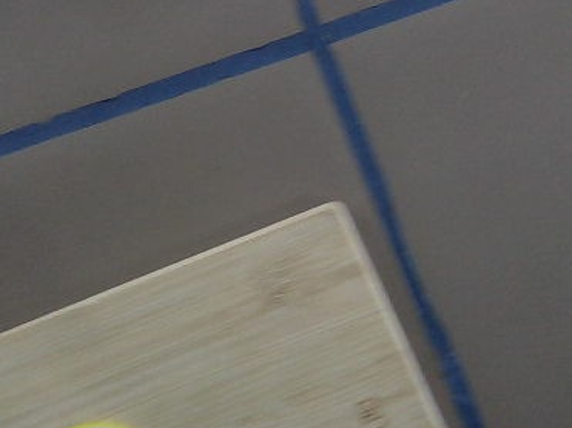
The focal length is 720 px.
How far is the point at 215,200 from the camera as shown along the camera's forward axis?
336 millimetres

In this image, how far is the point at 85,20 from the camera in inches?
13.31

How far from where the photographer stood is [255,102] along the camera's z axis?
338mm

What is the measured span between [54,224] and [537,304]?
22.9 cm

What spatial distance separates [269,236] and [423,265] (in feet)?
0.24

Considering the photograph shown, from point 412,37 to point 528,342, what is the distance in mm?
153

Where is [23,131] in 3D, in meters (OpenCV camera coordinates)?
(-0.123, -0.039, 0.337)

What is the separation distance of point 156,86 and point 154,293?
97mm

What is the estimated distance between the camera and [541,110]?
0.34 meters

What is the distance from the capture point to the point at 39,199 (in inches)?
13.21

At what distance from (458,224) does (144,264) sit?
0.15 meters

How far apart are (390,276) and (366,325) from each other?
0.091 ft

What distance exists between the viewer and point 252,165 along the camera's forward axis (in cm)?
33.7

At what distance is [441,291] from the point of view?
33.7 centimetres

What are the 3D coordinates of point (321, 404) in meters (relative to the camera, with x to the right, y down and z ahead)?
(0.016, 0.085, 0.322)

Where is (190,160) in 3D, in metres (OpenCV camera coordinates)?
(-0.045, -0.025, 0.337)

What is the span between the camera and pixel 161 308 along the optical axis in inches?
12.70

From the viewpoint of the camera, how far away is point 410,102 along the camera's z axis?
33.9 centimetres
